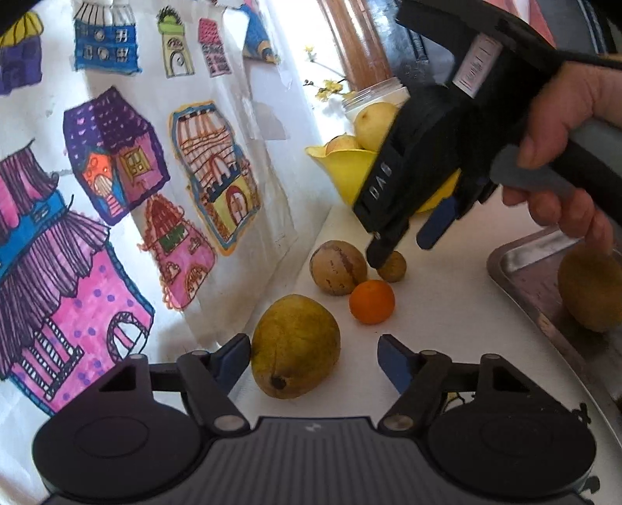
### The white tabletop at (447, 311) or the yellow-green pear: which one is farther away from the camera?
white tabletop

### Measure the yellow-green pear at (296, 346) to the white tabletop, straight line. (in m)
0.117

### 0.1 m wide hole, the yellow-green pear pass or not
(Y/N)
Y

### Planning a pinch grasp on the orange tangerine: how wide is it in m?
0.035

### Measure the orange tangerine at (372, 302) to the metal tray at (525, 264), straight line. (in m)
0.143

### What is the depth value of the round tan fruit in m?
0.235

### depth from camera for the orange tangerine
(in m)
0.200

